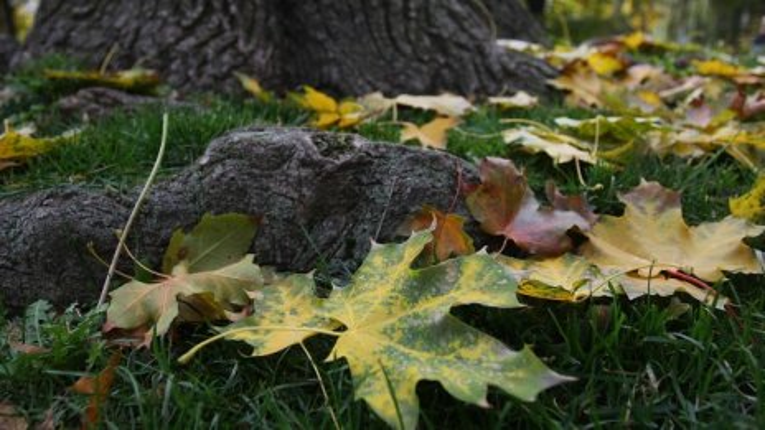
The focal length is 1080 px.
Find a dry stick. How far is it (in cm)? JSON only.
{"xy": [136, 211], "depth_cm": 65.6}
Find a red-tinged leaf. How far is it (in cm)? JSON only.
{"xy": [521, 211], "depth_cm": 66.5}
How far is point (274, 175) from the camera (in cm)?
67.3
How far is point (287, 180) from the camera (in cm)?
67.1
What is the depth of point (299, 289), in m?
0.58
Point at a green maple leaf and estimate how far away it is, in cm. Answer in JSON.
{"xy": [406, 330], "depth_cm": 52.8}
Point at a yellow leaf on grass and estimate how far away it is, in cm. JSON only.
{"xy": [556, 277], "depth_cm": 60.0}
